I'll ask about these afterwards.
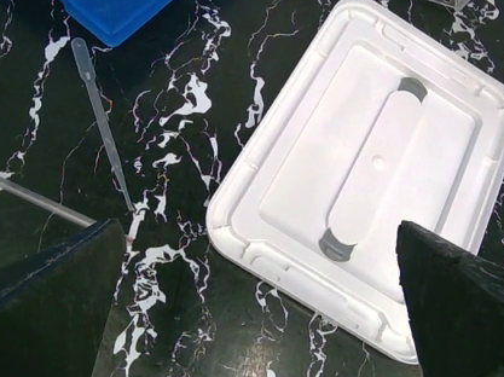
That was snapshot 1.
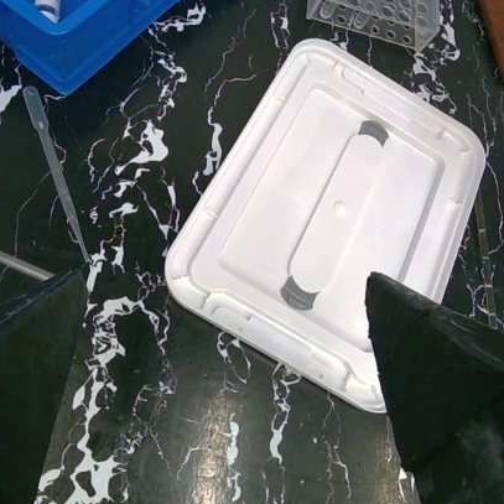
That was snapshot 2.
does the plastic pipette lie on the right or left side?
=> Left
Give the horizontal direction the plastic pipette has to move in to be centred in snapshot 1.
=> Right
